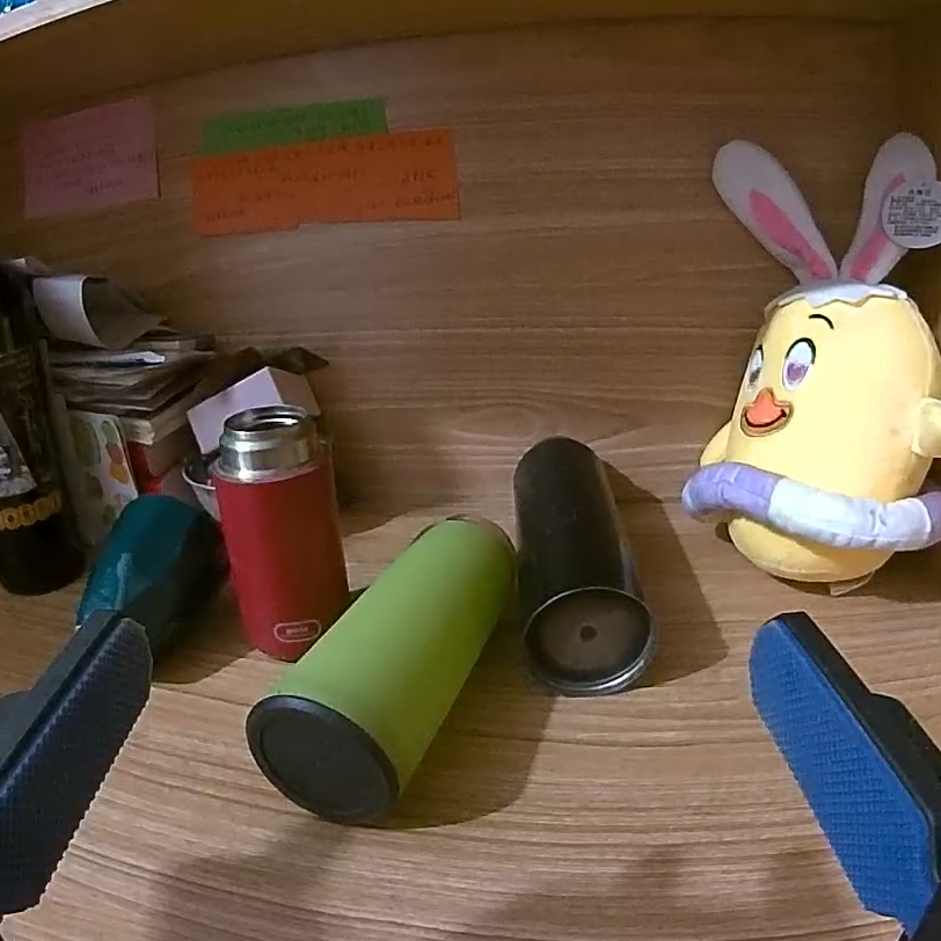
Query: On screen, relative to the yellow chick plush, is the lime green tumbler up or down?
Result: down
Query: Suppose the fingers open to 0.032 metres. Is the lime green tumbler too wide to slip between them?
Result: yep
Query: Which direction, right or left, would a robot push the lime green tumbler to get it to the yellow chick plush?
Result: right
